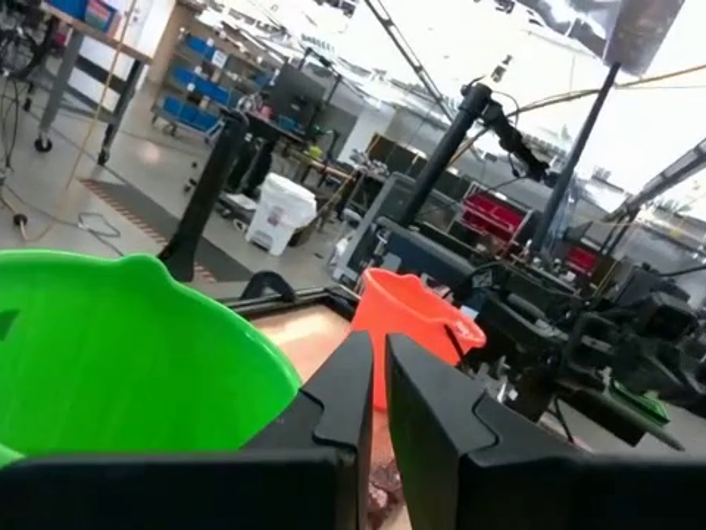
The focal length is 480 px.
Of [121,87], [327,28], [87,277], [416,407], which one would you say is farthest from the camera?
[327,28]

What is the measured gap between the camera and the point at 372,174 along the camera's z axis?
4929mm

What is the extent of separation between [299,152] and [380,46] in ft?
4.342

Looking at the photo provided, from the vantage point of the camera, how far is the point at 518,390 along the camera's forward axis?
748 mm

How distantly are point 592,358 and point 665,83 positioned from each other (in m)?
4.154

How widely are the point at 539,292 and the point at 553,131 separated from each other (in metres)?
3.891

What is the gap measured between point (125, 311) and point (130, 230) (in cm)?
322.2

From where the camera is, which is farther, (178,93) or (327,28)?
(178,93)

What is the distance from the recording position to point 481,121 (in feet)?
4.155

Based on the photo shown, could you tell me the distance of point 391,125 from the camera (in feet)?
16.111

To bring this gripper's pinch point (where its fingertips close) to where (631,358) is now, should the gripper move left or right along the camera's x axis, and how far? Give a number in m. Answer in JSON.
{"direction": "right", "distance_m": 0.314}

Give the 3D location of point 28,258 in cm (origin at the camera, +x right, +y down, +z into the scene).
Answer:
(-15.5, -0.3, 22.1)

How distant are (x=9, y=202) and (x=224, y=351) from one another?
3.020 meters

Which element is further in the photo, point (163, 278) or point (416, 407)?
point (163, 278)

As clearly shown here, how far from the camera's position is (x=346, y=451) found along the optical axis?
0.057m

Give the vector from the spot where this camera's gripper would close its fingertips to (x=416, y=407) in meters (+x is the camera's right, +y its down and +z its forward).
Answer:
(0.004, 0.003, -0.033)

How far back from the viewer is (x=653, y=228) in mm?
4538

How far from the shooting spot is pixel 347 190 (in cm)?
519.1

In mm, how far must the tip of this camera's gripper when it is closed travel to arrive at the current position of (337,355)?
21

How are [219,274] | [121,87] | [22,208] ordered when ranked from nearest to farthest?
[22,208]
[219,274]
[121,87]

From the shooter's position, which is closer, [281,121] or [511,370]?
[511,370]

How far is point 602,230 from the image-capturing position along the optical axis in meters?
4.621

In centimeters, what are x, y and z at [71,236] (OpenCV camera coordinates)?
(-158.3, -16.1, 260.7)

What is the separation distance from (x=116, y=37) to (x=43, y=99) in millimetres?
1156

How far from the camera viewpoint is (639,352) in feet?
1.799

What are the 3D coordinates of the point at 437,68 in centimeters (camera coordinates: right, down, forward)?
(79.4, -185.4, 453.4)

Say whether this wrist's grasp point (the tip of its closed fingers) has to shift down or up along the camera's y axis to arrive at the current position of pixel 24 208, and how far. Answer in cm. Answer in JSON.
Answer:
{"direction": "up", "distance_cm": 34.3}
